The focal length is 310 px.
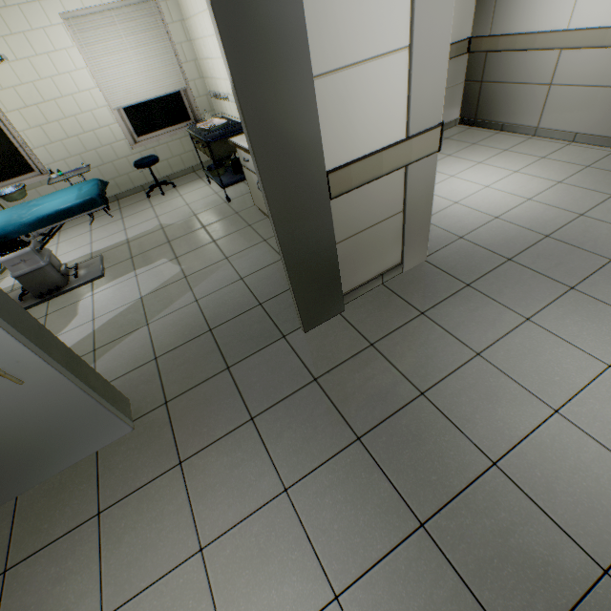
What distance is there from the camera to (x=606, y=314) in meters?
2.10

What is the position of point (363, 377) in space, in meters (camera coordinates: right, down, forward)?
(0.40, 0.50, 2.10)

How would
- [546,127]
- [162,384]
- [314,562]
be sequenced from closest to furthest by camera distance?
[314,562] → [162,384] → [546,127]

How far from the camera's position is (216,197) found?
4910 mm

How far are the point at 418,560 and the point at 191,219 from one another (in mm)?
4503

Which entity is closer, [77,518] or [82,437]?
[77,518]

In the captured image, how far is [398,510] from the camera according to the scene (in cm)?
154

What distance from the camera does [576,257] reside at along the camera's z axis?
2.54 metres

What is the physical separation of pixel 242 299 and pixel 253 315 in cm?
29

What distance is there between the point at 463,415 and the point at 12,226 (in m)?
4.25

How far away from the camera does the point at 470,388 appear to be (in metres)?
1.91

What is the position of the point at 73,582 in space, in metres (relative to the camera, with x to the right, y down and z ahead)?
(-1.19, 1.43, 1.57)

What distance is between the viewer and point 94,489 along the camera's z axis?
1.90 meters

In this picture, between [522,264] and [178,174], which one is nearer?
[522,264]

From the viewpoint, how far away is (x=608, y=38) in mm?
3281

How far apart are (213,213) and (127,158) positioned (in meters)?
2.39

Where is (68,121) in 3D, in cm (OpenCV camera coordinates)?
(-373, -289, 480)

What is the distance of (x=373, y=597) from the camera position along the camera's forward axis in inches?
52.4

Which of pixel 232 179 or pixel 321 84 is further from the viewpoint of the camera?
pixel 232 179

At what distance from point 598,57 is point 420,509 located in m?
5.07

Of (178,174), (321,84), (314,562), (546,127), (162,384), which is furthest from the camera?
(178,174)

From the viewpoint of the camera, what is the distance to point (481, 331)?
7.19ft

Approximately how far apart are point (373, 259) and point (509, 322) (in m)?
1.09
